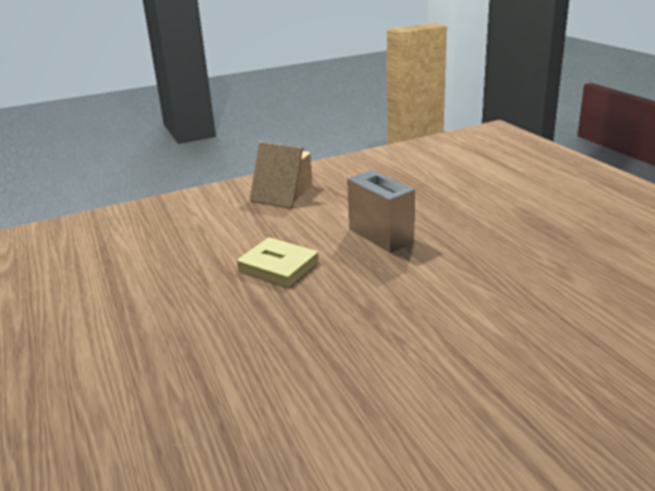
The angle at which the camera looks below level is 30 degrees.
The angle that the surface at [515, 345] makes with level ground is 0 degrees.
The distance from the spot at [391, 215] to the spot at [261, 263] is 136 millimetres.
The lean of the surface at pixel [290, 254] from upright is 89 degrees.
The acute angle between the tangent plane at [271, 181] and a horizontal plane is 61 degrees.
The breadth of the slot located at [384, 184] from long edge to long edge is 16 millimetres.
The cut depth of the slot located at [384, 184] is 8 millimetres.
